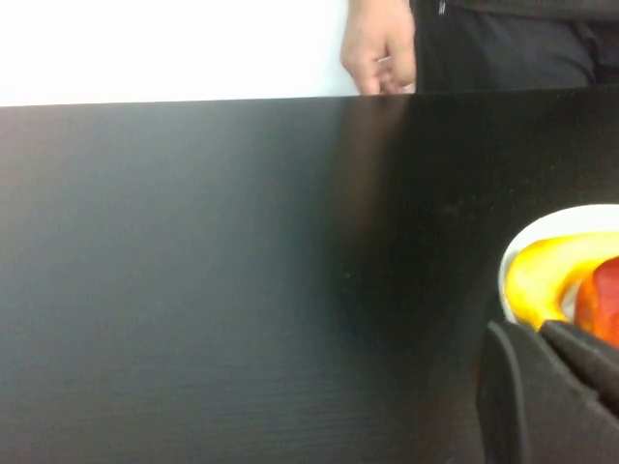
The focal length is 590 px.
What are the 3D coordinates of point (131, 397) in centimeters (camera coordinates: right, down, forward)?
(-9.1, 8.0, 30.8)

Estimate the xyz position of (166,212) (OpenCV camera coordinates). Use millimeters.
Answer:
(-100, -24, 423)

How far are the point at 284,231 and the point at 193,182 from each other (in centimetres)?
9.6

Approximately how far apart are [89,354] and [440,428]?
19.3cm

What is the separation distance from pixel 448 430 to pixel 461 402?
0.020 meters

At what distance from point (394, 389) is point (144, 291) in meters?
0.164

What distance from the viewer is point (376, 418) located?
0.961ft

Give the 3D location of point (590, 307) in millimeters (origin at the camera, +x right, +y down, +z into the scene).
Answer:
(133, 29, 277)

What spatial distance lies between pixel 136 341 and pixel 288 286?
0.094 m

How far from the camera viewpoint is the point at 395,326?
1.096ft

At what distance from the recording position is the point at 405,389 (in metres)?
0.303

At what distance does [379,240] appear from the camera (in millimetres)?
392

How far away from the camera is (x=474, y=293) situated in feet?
1.160

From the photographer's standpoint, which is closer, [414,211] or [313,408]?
[313,408]

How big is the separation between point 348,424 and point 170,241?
18.2 cm

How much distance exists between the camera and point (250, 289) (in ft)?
1.176

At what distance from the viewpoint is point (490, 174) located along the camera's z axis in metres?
0.449

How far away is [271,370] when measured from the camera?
31.3cm

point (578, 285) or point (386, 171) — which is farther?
point (386, 171)

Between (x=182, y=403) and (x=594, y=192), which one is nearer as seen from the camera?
(x=182, y=403)

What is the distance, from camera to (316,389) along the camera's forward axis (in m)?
0.303
